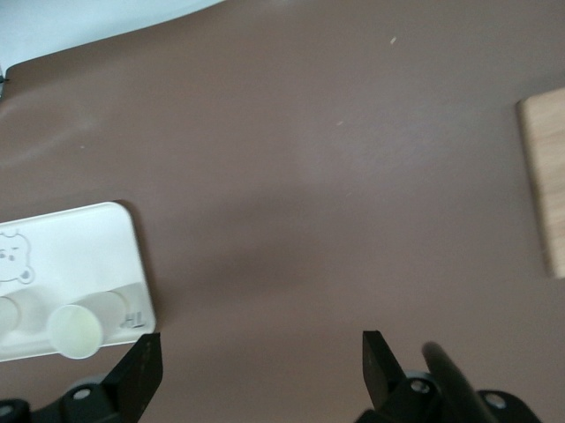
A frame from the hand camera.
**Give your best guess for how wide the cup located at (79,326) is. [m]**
~0.069 meters.

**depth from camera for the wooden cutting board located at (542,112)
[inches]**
~16.8 inches.

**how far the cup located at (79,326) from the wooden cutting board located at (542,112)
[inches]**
~25.8 inches.

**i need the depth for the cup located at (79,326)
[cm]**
~44.3 centimeters.

